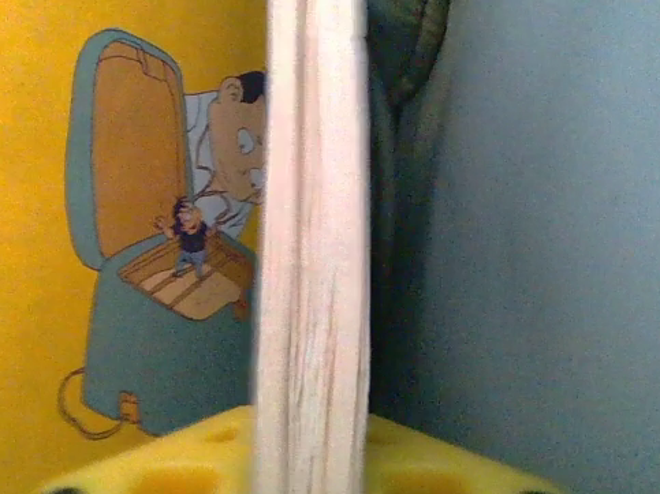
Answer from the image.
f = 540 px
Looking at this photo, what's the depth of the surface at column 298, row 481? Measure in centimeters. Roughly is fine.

6 centimeters

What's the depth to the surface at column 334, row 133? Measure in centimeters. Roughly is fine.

6 centimeters

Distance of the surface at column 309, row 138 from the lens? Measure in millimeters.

63 millimeters

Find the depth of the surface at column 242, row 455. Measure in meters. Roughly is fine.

0.07 meters

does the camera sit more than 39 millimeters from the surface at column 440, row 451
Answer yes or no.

yes

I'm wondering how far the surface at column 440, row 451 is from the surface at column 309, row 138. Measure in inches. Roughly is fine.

2 inches

